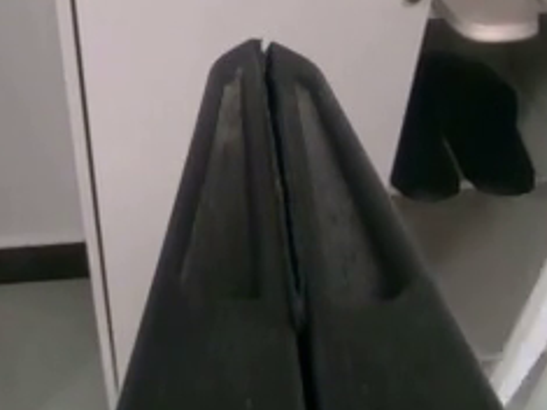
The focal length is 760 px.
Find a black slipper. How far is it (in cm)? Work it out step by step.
Location: (476, 94)
Opposite edges: (442, 132), (516, 113)
Apparent size = sqrt((516 - 442)^2 + (132 - 113)^2) = 76 px
Actual size: about 8.8 cm
Distance = focal length * actual size / apparent size = 760 * 8.8 / 76 = 88.0 cm
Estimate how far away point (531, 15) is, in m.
0.641
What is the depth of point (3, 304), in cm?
108.8
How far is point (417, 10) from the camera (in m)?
0.613
